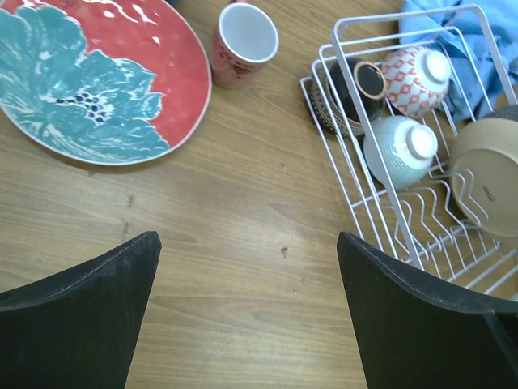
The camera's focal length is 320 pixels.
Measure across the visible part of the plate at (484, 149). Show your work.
Real span ≈ 16.6 cm
Edge pixels: (483, 118), (483, 230)
Apparent span = 230 - 118 = 112 px
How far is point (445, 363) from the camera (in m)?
0.064
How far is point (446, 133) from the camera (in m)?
0.567
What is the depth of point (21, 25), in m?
0.312
